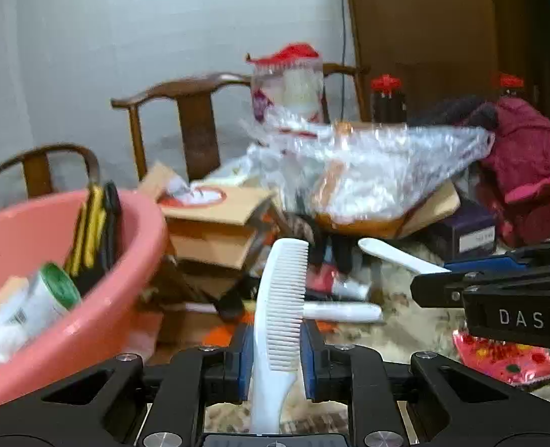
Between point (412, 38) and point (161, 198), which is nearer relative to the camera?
point (161, 198)

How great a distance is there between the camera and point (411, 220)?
362mm

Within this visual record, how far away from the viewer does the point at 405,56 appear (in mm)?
1281

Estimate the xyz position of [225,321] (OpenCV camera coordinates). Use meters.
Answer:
(-0.039, 0.077, 0.289)

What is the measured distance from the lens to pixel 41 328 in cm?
22.8

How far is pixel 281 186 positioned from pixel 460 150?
161mm

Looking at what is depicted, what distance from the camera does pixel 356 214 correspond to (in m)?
0.299

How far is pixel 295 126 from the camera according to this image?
1.226ft

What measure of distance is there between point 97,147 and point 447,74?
1344 millimetres

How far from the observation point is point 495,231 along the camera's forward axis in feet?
1.088

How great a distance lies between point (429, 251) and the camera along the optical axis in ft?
1.223

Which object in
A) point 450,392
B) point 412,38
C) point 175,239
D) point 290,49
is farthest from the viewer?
point 412,38

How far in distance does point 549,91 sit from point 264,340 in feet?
4.380

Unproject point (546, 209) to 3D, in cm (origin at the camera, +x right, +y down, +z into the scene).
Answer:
(26.0, -1.7, 29.4)

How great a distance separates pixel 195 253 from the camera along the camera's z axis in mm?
300

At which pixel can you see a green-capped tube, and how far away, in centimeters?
[50,294], 23.7 centimeters

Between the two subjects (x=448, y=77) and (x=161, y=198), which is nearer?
(x=161, y=198)

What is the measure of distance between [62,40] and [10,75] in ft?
0.918
